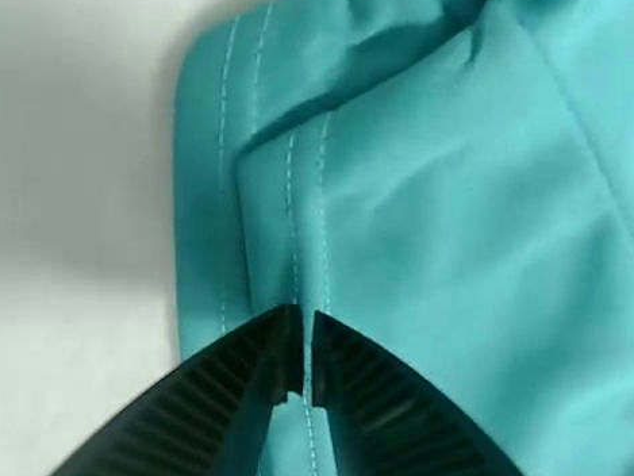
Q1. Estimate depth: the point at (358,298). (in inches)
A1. 5.3 inches

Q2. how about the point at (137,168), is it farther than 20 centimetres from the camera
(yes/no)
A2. no

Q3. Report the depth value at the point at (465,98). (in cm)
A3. 12.6 centimetres

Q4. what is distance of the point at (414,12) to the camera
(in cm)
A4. 12.1 centimetres

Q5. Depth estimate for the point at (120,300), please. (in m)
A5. 0.127 metres

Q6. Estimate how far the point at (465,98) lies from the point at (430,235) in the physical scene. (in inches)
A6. 1.2 inches

